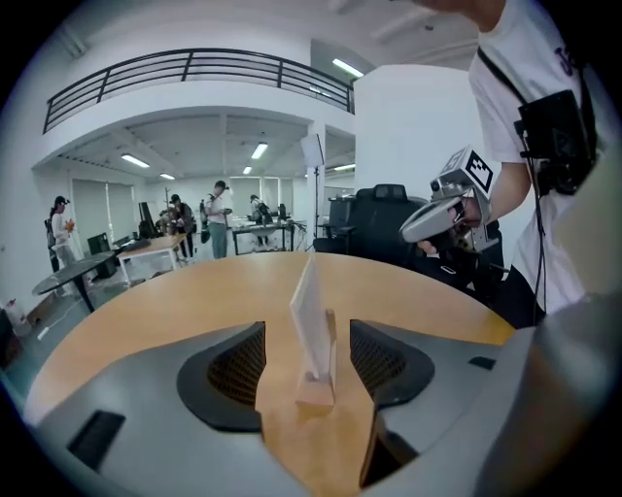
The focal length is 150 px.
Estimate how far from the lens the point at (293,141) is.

roughly 2.94 m

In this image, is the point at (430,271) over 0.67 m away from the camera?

yes

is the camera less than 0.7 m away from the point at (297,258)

yes

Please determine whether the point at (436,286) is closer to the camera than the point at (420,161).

yes

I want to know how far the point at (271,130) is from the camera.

roughly 2.46 m

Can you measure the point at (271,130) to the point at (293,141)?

roughly 0.63 m

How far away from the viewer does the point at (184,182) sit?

roughly 4.17 m

